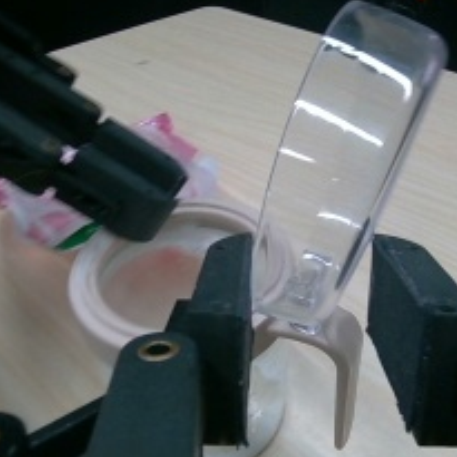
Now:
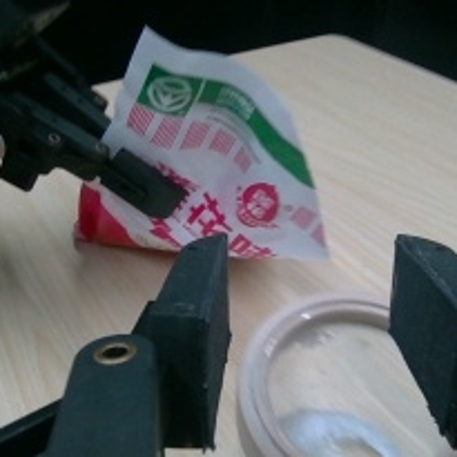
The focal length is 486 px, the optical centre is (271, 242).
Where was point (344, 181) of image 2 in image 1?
[227, 131]
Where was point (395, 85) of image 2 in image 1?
[271, 44]
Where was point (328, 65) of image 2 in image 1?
[207, 33]
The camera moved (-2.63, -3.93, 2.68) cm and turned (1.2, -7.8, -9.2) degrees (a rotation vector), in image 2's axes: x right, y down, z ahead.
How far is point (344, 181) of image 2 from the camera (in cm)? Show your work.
Same point in image 1: (227, 131)
Lens distortion: small
With the camera's turn undone = (227, 131) rotated by (-1.2, 7.8, 9.2) degrees = (310, 141)
Disparity in y = 141 - 181 = -40 px
Pixels from centre = 141 - 242 = -101 px
Depth = (focal length · move down - pixels from centre · move ahead) / disparity = (486 · (-3.93) - (-101) · 2.68) / (-40) = (-1909.98 - (-270.68)) / (-40) = -1639.3 / (-40) = 41.0 cm
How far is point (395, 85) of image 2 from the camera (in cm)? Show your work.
Same point in image 1: (271, 44)
Lens distortion: small
With the camera's turn undone = (271, 44) rotated by (-1.2, 7.8, 9.2) degrees = (368, 61)
Disparity in x = 368 - 395 = -27 px
Pixels from centre = 368 - 271 = 97 px
Depth = (focal length · move right - pixels from centre · move ahead) / disparity = (486 · (-2.63) - 97 · 2.68) / (-27) = (-1278.18 - 259.96) / (-27) = -1538.14 / (-27) = 57.0 cm
